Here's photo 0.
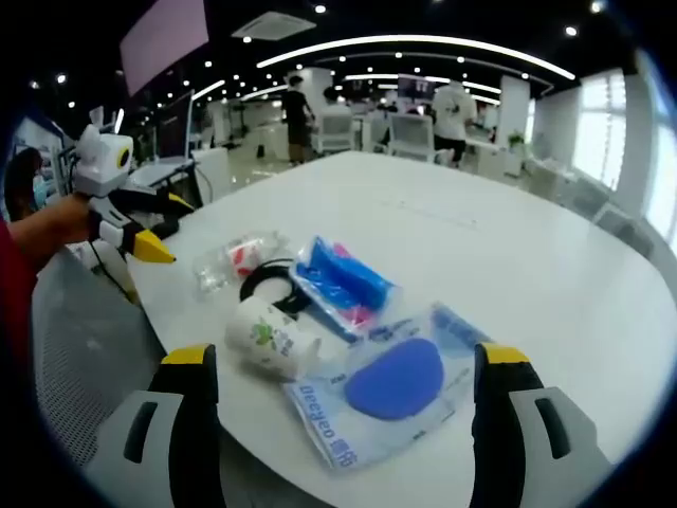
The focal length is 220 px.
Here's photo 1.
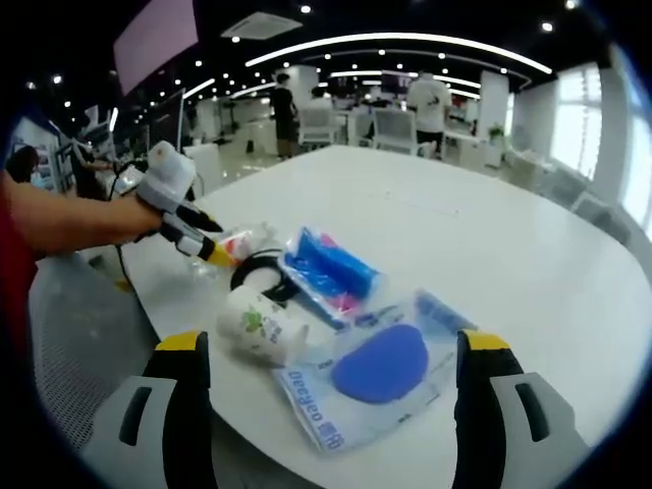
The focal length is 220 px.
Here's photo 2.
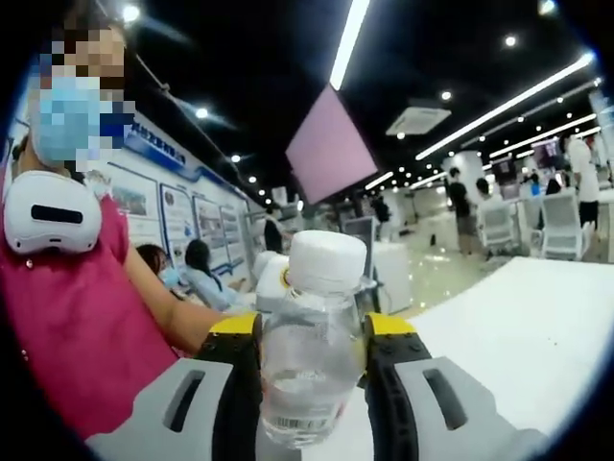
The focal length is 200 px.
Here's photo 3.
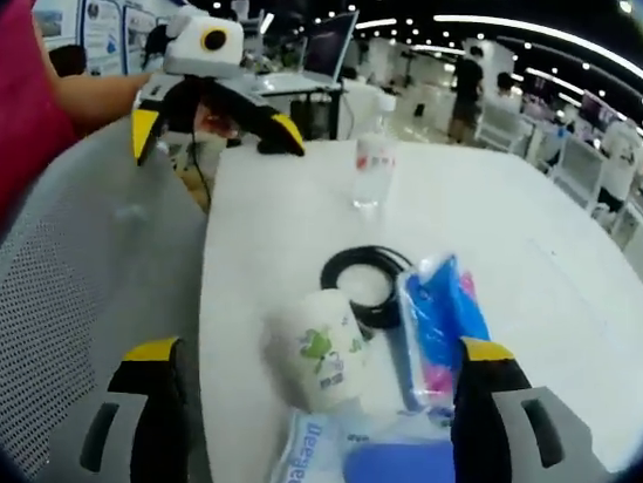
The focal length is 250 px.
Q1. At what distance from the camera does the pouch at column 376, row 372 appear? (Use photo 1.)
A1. It's 7.3 in away.

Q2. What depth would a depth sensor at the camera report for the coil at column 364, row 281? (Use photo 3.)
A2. Maybe 10.9 in.

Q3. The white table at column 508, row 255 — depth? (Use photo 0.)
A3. The white table at column 508, row 255 sits about 14.9 in away.

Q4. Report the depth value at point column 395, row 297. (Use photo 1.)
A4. Estimated at 11.1 in.

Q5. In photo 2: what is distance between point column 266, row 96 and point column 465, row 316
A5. It comes to 108.1 in.

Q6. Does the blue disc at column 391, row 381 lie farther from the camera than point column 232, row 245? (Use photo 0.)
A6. No.

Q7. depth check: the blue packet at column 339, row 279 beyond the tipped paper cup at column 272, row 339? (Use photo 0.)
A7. Yes.

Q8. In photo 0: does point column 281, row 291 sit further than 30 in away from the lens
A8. No.

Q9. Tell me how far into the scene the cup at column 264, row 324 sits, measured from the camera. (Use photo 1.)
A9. Estimated at 7.4 in.

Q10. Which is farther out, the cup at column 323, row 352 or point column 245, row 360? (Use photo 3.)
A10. It would be point column 245, row 360.

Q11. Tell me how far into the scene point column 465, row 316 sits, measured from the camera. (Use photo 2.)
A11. 18.9 in.

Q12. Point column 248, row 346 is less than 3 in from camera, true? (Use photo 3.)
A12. No.

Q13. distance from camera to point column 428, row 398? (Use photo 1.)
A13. Roughly 5.9 in.

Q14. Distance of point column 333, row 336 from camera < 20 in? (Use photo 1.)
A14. Yes.

